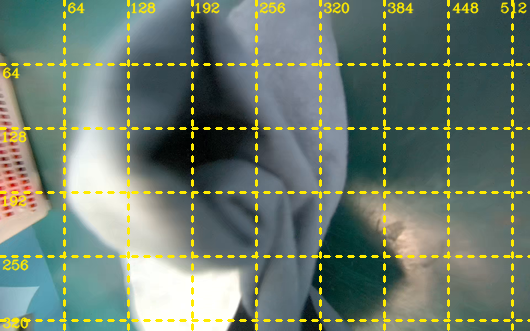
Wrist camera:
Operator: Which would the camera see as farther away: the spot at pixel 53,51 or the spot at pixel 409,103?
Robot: spot at pixel 53,51
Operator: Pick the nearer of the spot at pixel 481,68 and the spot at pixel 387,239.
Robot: spot at pixel 481,68
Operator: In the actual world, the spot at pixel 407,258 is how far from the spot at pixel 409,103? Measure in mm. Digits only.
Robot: 84
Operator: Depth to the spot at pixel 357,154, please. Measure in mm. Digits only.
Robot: 109
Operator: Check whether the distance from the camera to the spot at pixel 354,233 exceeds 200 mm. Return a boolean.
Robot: False
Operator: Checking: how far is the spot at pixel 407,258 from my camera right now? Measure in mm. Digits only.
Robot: 109
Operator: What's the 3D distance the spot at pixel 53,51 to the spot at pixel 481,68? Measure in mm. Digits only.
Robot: 394
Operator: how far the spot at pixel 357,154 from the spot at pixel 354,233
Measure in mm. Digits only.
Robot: 49
